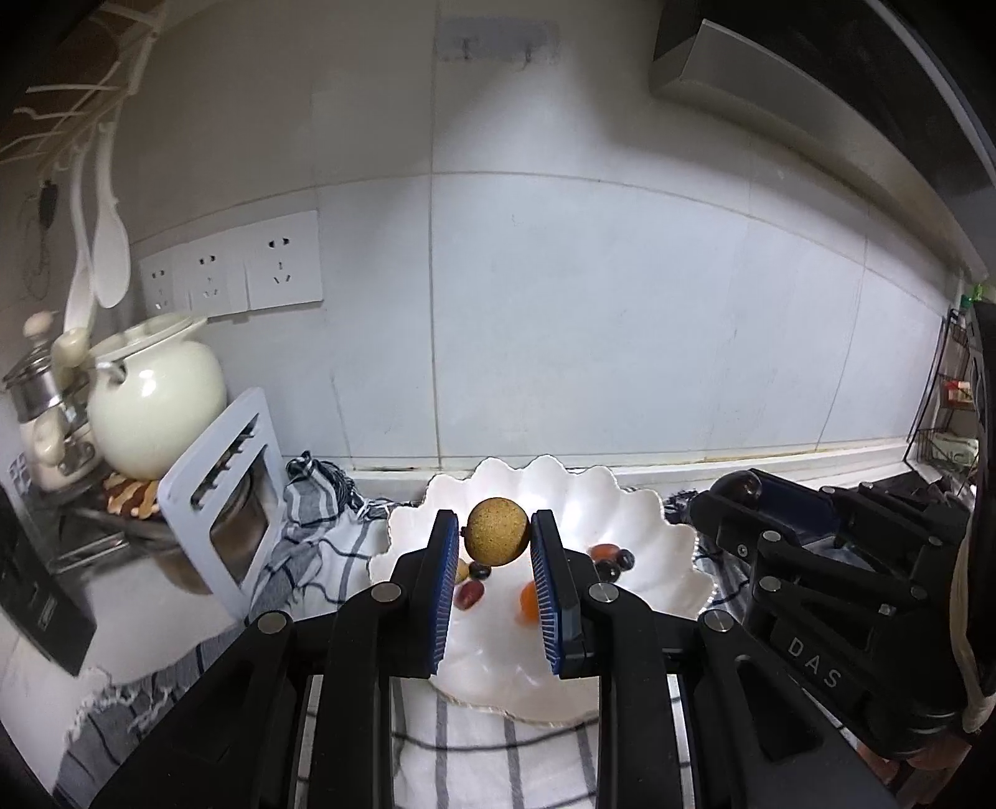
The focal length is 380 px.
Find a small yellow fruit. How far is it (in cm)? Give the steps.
Position in the image: (496, 534)
Edges: (493, 498), (499, 565)
Apparent size = sqrt((499 - 493)**2 + (565 - 498)**2) = 67 px
Actual size ~ 2.2 cm
Depth = focal length * actual size / apparent size = 380 * 2.2 / 67 = 12.5 cm
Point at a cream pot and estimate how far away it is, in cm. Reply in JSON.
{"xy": [174, 402], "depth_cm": 23.7}
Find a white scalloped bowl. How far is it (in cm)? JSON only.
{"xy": [496, 667], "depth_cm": 25.7}
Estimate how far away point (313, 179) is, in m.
0.27
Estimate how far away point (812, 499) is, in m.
0.12
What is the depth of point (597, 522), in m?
0.39
